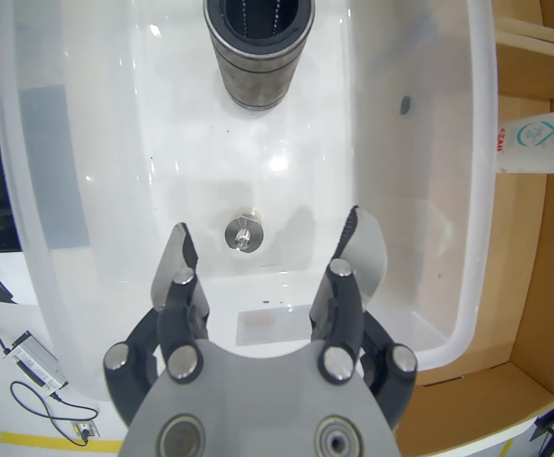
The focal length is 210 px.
<question>Which sits closer to the camera, the dark cylindrical linear bearing near (257, 56) or point (126, 261), in this frame? Answer in JSON.</question>
<answer>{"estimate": "dark cylindrical linear bearing near (257, 56)"}</answer>
<question>Find the depth of point (364, 48). In inches, please. Answer in JSON.</question>
<answer>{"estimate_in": 5.5}</answer>
<question>Point (43, 181) — depth? In inches, please. Answer in JSON.</question>
<answer>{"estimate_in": 6.2}</answer>
<question>the camera and point (454, 411) less than 16 in apart? Answer in JSON.</question>
<answer>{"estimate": true}</answer>
<question>Depth to point (227, 77), please. In inches, please. Answer in JSON.</question>
<answer>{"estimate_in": 4.8}</answer>
<question>depth from camera for point (188, 133)
In inches, please. Answer in JSON.</question>
<answer>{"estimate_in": 6.3}</answer>
